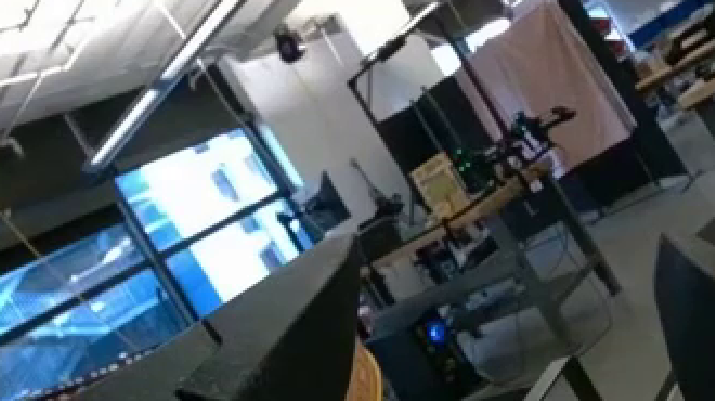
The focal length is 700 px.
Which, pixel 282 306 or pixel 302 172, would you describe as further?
pixel 302 172

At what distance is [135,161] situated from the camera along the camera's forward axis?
5.56 m

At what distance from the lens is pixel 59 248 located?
5.25 metres

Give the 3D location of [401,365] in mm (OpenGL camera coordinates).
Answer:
(291, -1013, -4462)

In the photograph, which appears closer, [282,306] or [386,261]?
[282,306]

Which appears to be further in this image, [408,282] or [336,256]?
[408,282]

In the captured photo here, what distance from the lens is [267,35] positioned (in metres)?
5.54

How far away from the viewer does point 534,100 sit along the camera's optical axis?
5671mm

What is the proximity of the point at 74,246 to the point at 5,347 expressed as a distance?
76.2cm

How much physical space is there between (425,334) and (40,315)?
2.62m

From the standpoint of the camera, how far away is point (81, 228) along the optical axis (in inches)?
210.02

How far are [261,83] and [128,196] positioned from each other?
1269mm

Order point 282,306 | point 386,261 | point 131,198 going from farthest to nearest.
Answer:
point 131,198, point 386,261, point 282,306

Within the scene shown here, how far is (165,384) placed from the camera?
6.7cm

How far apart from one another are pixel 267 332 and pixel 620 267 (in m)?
4.60

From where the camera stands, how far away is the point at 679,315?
93 mm

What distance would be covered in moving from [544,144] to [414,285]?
132.0 cm

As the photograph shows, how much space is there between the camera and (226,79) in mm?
5602

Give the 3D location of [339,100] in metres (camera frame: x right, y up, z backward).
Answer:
(-0.127, 0.785, -5.564)

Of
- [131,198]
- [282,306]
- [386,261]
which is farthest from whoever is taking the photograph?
[131,198]

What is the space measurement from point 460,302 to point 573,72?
2401 mm

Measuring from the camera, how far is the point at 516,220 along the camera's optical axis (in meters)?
4.38

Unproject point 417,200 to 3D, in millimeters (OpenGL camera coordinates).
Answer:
(418, 5, -4811)
